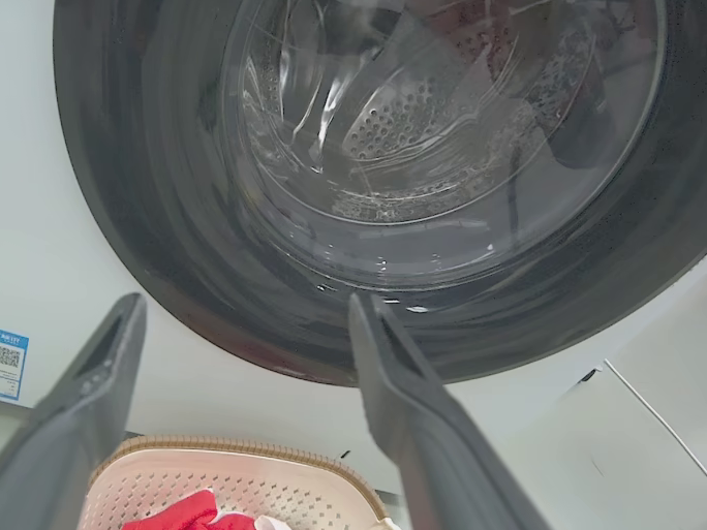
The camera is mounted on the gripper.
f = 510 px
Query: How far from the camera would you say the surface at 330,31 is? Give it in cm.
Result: approx. 36.5 cm
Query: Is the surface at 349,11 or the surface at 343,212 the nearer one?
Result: the surface at 349,11
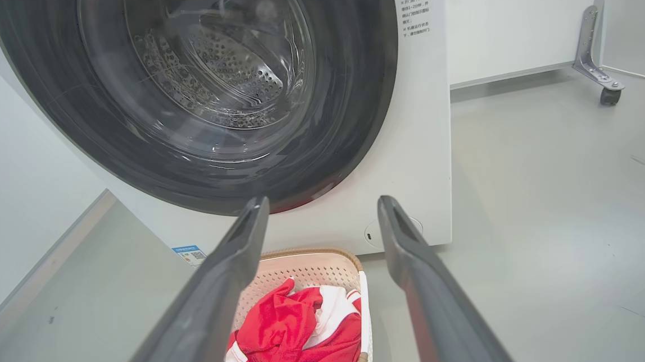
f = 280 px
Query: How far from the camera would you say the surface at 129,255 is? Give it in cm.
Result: approx. 91.1 cm
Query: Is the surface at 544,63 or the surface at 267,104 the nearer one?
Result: the surface at 267,104
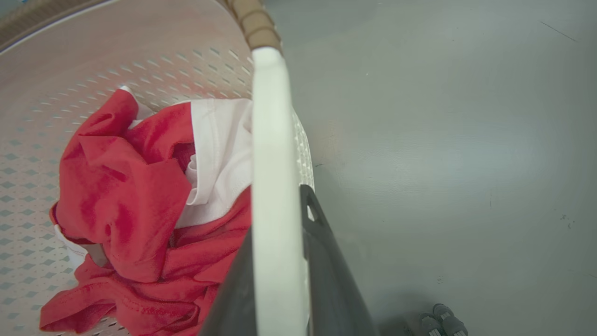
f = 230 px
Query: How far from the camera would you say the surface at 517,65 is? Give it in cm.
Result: approx. 27.4 cm
